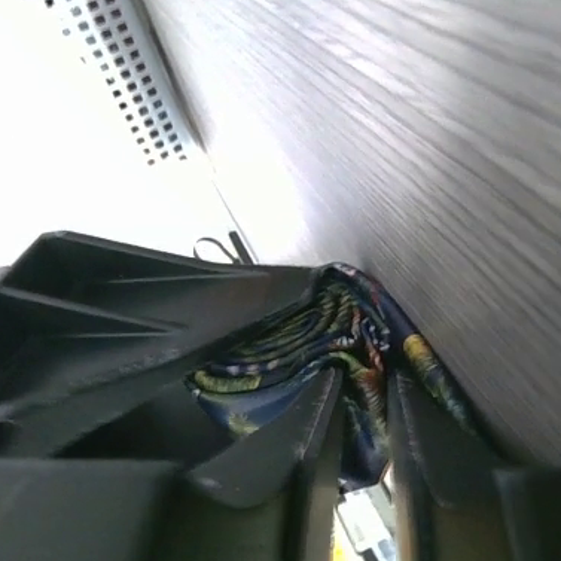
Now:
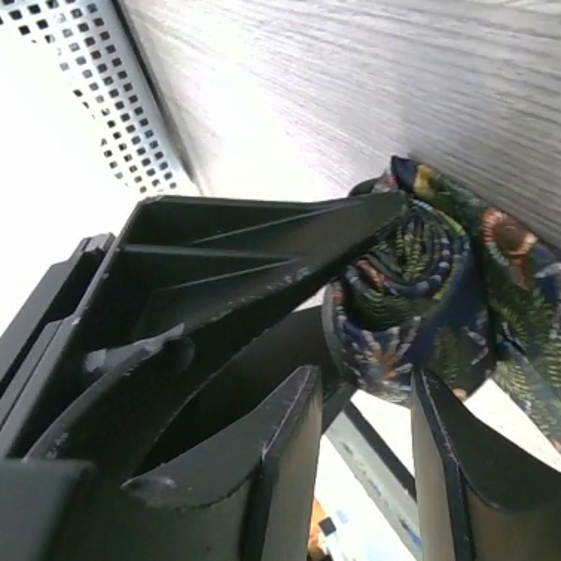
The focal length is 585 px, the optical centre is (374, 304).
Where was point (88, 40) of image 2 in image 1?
[91, 5]
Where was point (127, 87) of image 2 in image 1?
[133, 54]
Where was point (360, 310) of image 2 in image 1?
moved
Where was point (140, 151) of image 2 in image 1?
[148, 122]
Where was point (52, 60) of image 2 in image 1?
[53, 24]
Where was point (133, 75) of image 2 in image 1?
[140, 41]
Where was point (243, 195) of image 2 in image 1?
[235, 184]
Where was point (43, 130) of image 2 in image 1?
[49, 97]
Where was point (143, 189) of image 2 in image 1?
[151, 162]
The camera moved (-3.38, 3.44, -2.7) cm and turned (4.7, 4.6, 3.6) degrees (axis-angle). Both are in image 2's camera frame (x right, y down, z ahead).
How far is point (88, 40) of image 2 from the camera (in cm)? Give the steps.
Match in image 1: (91, 5)
Lens distortion: small
With the camera's turn undone = (91, 5) rotated by (-4.7, -4.6, -3.6) degrees = (25, 71)
Parallax in x = 25 − 88 = -63 px
Pixels from centre = 25 − 374 = -349 px
Depth = (focal length × move right − pixels from centre × move ahead) ÷ parallax = (585 × (-3.38) − (-349) × (-2.7)) ÷ (-63) = (-1977.3 − 942.3) ÷ (-63) = -2919.6 ÷ (-63) = 46.3 cm
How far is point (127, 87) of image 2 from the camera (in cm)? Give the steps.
Match in image 1: (133, 54)
Lens distortion: small
With the camera's turn undone = (133, 54) rotated by (-4.7, -4.6, -3.6) degrees = (70, 118)
Parallax in x = 70 − 127 = -57 px
Pixels from centre = 70 − 374 = -304 px
Depth = (focal length × move right − pixels from centre × move ahead) ÷ parallax = (585 × (-3.38) − (-304) × (-2.7)) ÷ (-57) = (-1977.3 − 820.8) ÷ (-57) = -2798.1 ÷ (-57) = 49.1 cm
